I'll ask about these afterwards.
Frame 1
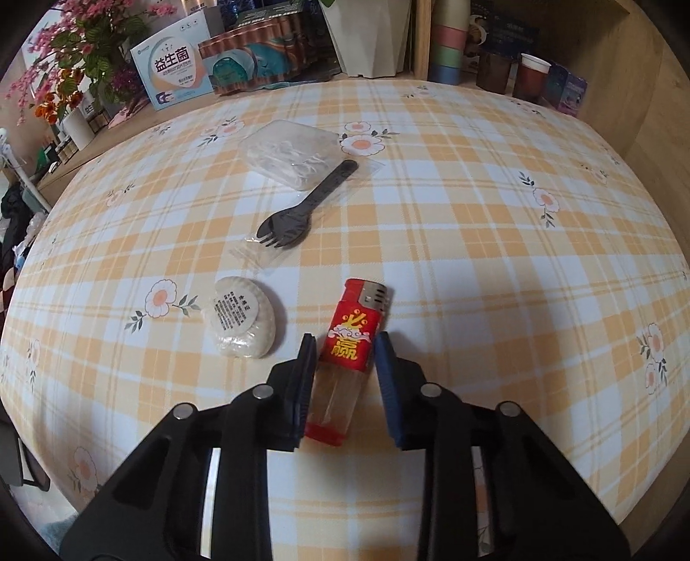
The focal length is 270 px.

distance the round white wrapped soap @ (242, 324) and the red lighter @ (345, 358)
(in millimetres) approx. 54 mm
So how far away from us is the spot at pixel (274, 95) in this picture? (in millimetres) approx. 320 mm
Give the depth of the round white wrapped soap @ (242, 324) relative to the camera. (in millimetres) approx. 125 mm
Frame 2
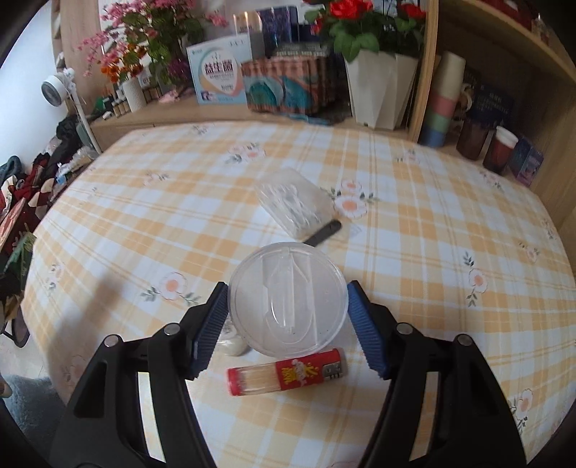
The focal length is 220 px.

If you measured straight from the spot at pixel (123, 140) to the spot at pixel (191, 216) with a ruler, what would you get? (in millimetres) approx. 495 mm
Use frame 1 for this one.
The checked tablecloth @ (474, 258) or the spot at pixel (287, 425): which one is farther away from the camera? the checked tablecloth @ (474, 258)
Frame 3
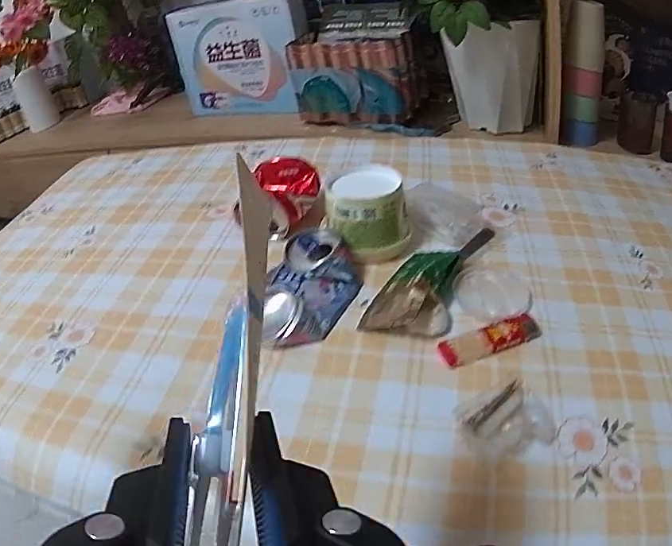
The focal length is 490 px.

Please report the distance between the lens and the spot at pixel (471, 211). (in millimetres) approx. 483 mm
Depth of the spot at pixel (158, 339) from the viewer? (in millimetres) approx. 390 mm
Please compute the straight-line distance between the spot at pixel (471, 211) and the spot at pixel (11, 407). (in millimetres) approx. 466 mm
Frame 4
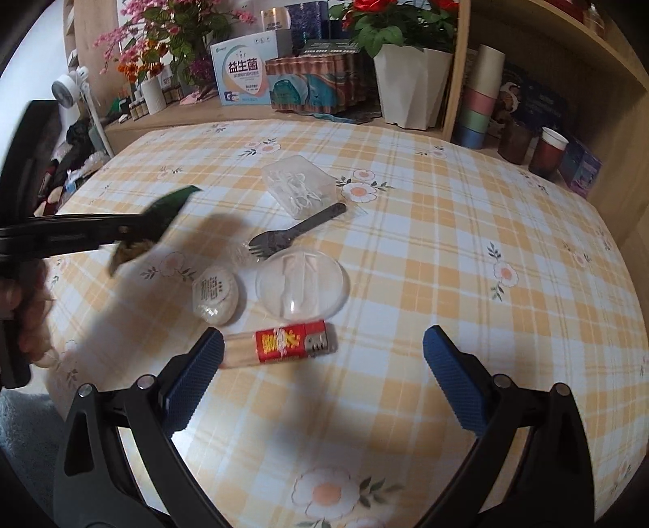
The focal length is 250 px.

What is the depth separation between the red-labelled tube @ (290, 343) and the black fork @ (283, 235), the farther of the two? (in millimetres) approx. 69 mm
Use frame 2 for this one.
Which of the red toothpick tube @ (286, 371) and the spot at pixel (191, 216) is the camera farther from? the spot at pixel (191, 216)
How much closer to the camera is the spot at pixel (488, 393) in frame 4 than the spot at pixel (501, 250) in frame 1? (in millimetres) 96 mm
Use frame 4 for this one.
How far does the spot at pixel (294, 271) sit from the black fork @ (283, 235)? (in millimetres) approx. 40 mm
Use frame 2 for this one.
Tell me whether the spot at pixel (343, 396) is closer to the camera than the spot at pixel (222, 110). yes
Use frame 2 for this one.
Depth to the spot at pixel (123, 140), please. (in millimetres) approx. 477 mm
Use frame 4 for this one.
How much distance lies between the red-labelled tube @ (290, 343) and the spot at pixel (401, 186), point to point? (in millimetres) approx. 218 mm
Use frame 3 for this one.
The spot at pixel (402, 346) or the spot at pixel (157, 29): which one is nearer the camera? the spot at pixel (402, 346)
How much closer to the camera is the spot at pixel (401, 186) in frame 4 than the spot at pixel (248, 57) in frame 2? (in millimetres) 200 mm
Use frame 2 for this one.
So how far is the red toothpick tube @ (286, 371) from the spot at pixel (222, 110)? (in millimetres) approx. 688 mm
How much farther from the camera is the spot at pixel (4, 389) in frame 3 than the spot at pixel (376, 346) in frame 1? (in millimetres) 228 mm
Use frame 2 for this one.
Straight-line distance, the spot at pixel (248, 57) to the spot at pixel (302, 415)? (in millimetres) approx. 726 mm
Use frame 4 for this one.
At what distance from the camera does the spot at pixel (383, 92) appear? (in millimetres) approx. 433 mm
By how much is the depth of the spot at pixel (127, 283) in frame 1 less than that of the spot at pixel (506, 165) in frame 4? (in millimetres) 176 mm
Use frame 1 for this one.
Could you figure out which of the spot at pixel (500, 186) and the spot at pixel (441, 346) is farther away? the spot at pixel (500, 186)
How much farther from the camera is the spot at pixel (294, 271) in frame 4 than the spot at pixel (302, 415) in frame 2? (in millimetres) 84 mm
